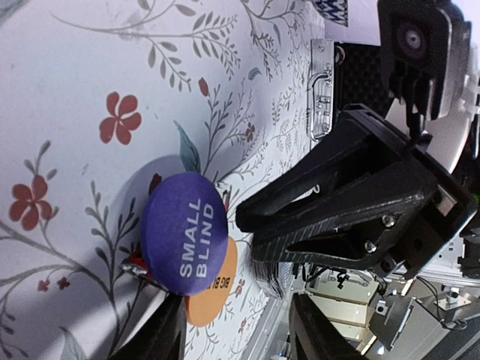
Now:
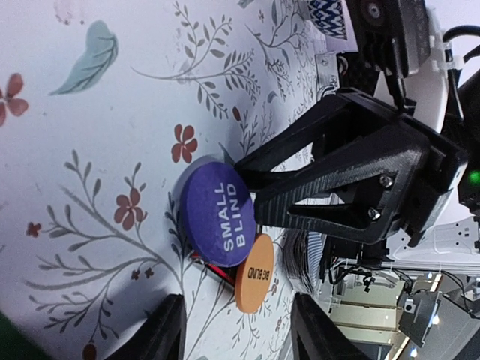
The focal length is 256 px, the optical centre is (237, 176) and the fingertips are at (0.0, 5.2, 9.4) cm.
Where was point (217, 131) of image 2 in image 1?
[173, 106]
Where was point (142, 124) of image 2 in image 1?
[57, 89]
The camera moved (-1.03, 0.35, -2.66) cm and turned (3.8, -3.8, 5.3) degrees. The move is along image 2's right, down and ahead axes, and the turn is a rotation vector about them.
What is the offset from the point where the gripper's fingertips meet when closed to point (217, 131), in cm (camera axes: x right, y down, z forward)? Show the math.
In image 1: (173, 106)
Lens distortion: small
Without the rotation = (173, 106) rotated by (-3.8, 3.8, -5.3) degrees = (186, 130)
Disparity in x = 186 − 217 = -31 px
Pixels from centre = 186 − 237 = -51 px
Depth = (focal length × move right − pixels from centre × move ahead) / disparity = (256 × (-1.03) − (-51) × (-2.66)) / (-31) = (-263.68 − 135.66) / (-31) = -399.34 / (-31) = 12.9 cm
Right of the camera = (x − centre x) × depth / focal length = (217 − 237) × 12.9 / 256 = -1.0 cm
Down from the camera = (y − centre y) × depth / focal length = (131 − 176) × 12.9 / 256 = -2.3 cm
From the fingertips = (right, down, depth) − fingertips = (-1.0, -2.3, 12.9) − (0.0, 5.2, 9.4) = (-1.0, -7.5, 3.5) cm
Would the fingertips close on that exact spot? no
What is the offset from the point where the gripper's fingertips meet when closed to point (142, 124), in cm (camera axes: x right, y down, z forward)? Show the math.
In image 1: (57, 89)
Lens distortion: too large to triangulate
Depth by eye ≈ 7.9 cm
Right of the camera ≈ -3.2 cm
Down from the camera ≈ -1.7 cm
From the fingertips = (right, down, depth) − fingertips = (-3.2, -1.7, 7.9) − (0.0, 5.2, 9.4) = (-3.2, -6.9, -1.5) cm
Would the fingertips close on that exact spot? no
